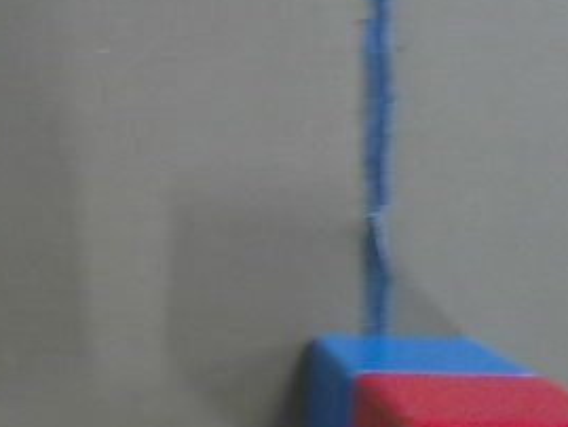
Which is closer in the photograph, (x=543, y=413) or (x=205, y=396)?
(x=543, y=413)

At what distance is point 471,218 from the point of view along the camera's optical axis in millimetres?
303

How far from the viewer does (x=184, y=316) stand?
0.957ft

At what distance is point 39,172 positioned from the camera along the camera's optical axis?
0.282m

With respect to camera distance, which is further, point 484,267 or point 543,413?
point 484,267

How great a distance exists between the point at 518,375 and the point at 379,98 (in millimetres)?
91

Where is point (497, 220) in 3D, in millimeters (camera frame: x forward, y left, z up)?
(304, -65, -2)

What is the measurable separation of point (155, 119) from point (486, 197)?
103mm

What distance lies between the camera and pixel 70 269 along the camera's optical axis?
286mm

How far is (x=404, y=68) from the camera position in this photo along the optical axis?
0.973ft

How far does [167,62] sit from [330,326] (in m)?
0.093

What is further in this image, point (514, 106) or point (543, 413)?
point (514, 106)

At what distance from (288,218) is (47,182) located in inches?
2.83

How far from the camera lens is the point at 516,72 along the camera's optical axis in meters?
0.302

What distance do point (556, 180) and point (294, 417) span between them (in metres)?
0.107

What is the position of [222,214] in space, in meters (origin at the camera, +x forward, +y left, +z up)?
(0.291, 0.018, 0.000)

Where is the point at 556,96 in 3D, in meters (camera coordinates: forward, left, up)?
(0.304, -0.082, 0.035)

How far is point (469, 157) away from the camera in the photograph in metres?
0.302

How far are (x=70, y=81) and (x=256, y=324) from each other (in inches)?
3.56

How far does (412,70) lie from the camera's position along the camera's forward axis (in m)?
0.297

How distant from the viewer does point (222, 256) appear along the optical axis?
0.292 m
